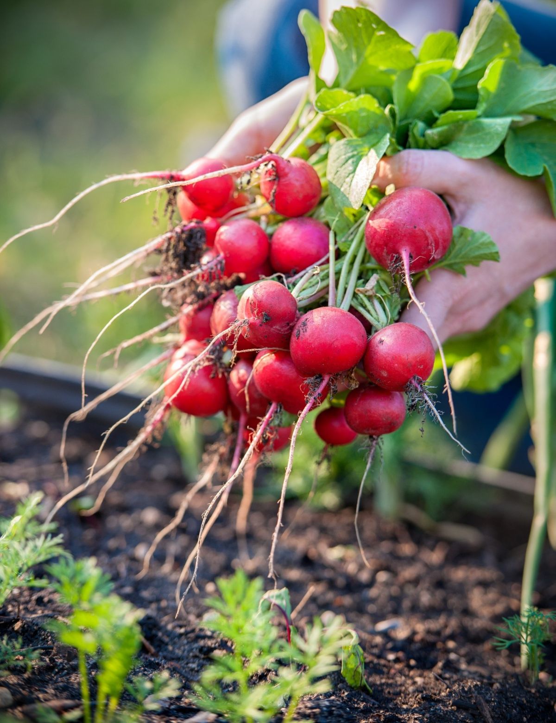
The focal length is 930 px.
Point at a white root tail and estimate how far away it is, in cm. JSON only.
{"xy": [217, 497], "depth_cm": 36.1}
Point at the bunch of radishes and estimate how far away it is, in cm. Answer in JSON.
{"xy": [289, 328], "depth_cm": 34.6}
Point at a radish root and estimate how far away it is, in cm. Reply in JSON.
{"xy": [289, 470], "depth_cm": 33.2}
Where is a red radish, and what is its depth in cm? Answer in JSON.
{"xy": [412, 243], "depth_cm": 34.7}
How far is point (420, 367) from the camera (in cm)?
33.7
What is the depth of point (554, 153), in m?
0.38
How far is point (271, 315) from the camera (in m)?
0.34
